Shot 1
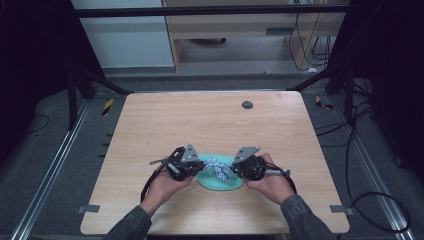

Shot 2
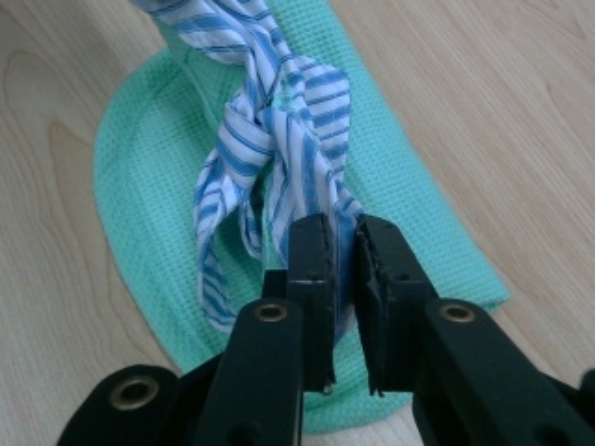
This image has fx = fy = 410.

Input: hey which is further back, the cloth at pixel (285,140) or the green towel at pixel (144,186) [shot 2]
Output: The green towel, I'd say.
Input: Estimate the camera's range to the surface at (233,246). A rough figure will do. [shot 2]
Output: Close to 14 cm.
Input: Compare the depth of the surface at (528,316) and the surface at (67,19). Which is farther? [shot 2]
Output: The surface at (67,19), it's more distant.
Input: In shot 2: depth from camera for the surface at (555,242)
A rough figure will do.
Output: 18 cm, roughly.
